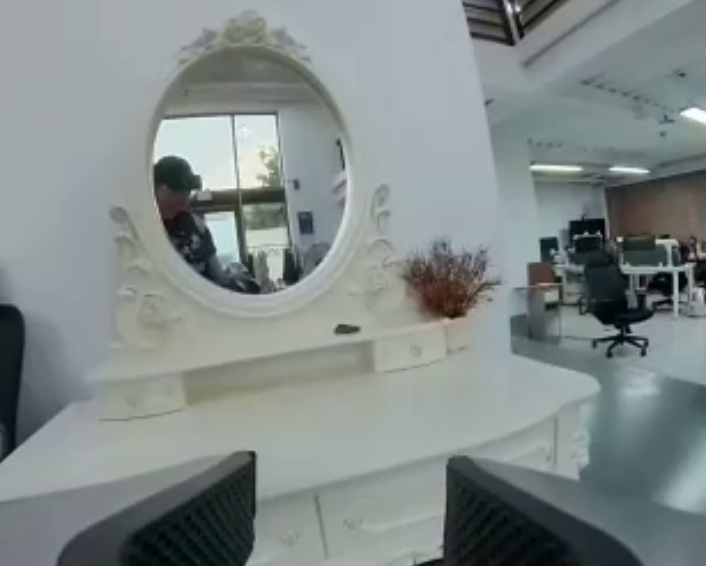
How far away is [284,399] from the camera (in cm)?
61.9

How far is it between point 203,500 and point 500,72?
3461 millimetres

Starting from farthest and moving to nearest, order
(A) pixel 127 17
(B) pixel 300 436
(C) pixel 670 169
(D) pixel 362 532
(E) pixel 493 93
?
(C) pixel 670 169 > (E) pixel 493 93 > (A) pixel 127 17 > (B) pixel 300 436 > (D) pixel 362 532

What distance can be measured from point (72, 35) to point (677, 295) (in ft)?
17.763

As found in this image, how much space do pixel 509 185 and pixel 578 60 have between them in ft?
4.971

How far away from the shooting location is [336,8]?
0.783 m

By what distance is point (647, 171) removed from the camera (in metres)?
3.855

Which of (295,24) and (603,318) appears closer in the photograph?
(295,24)

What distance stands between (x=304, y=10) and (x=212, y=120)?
0.377m

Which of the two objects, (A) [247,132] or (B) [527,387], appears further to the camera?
(A) [247,132]

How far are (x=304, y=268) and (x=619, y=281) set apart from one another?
147.13 inches

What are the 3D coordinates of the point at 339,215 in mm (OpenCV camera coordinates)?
(-33, -163, 824)

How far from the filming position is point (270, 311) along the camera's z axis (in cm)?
73.6

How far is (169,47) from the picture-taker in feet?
2.174

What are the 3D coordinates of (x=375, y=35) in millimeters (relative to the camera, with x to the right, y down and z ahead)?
(61, -661, 821)

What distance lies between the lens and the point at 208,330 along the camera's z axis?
705 millimetres

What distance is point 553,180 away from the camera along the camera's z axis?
3996 millimetres

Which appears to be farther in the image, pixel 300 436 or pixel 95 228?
pixel 95 228

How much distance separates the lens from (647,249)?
3.565m

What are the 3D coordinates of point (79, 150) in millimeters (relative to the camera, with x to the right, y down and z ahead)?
(-597, -292, 622)

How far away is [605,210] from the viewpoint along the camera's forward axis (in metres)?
4.242

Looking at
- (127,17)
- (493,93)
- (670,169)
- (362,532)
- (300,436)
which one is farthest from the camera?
(670,169)

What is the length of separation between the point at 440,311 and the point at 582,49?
9.155 ft
